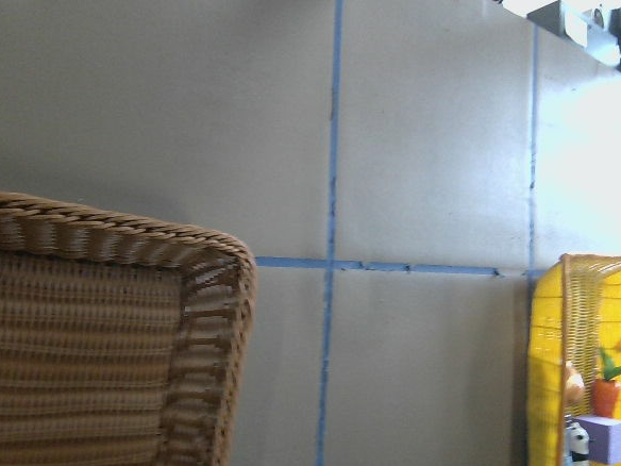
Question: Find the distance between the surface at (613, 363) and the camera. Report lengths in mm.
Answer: It's roughly 786 millimeters from the lens.

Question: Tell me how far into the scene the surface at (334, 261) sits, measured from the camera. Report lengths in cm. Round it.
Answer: Around 60 centimeters.

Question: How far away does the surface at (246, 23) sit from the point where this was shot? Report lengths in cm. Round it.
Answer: About 53 centimeters from the camera.

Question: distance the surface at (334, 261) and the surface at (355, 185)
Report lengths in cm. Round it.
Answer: About 10 centimeters, straight-line.

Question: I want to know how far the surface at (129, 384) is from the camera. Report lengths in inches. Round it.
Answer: Looks like 17 inches.

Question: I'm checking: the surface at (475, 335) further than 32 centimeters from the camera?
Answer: yes

